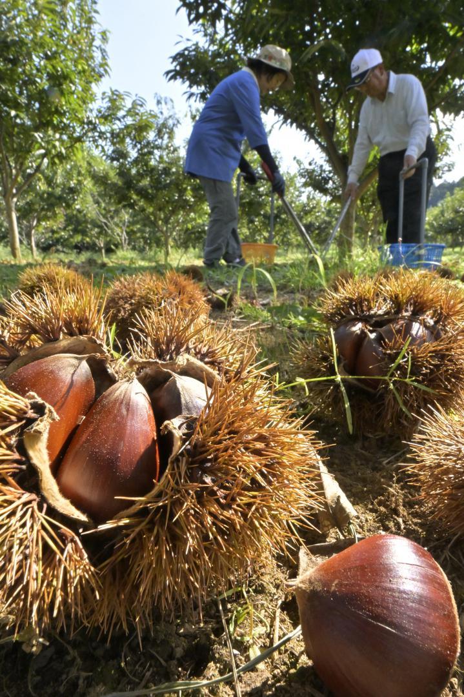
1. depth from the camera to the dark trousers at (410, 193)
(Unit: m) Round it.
Somewhere near 3.42 meters.
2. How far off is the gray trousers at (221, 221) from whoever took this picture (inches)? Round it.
Around 153 inches.
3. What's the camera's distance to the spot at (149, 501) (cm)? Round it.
100 centimeters.
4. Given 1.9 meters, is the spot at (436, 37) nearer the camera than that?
No.
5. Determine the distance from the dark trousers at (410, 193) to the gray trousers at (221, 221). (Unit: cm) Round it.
Close to 139 centimeters.
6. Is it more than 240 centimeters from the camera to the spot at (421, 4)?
Yes.
